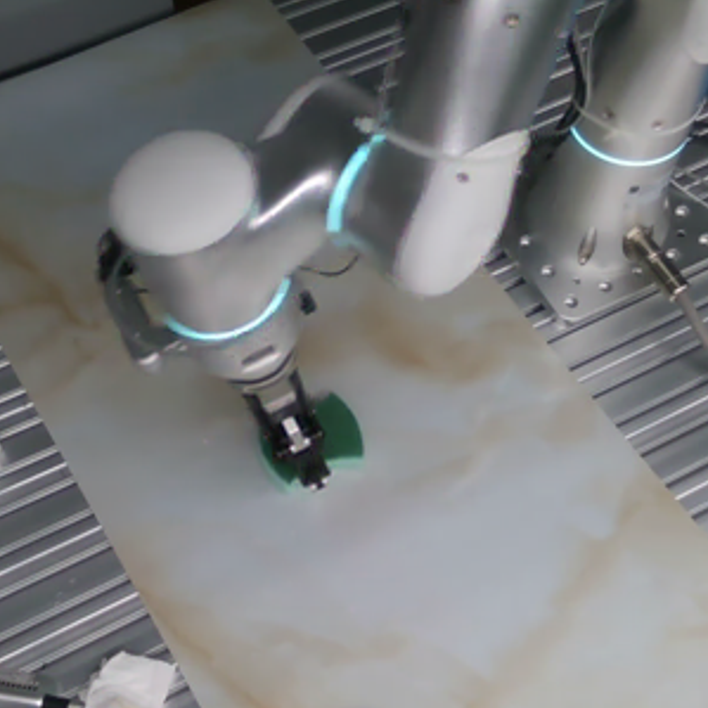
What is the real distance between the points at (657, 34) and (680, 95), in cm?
7.7
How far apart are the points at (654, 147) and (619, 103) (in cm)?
6.9
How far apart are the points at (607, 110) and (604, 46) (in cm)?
6.0
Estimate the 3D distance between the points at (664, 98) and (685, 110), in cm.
3.7
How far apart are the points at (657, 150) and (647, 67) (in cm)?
10.9
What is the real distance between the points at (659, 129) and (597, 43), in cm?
9.9
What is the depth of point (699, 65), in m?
0.970
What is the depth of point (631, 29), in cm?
96.2
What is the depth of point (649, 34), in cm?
94.9
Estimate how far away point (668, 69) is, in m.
0.970
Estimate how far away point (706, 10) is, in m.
0.892
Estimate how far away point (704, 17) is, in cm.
90.0
